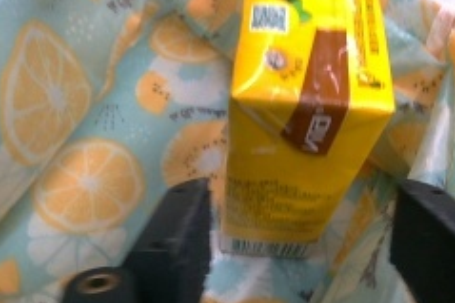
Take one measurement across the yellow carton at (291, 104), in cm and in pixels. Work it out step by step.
Real span ~ 3.8 cm
Edges: (231, 101), (391, 110)
Span in pixels = sqrt((391 - 231)**2 + (110 - 101)**2) = 160 px
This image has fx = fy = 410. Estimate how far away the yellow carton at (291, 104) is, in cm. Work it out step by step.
Depth = focal length * real span / span in pixels = 410 * 3.8 / 160 = 9.7 cm
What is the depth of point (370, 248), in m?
0.137
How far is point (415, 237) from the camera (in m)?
0.085
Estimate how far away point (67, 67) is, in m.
0.148
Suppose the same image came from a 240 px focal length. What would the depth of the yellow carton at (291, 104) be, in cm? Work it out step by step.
Depth = focal length * real span / span in pixels = 240 * 3.8 / 160 = 5.7 cm
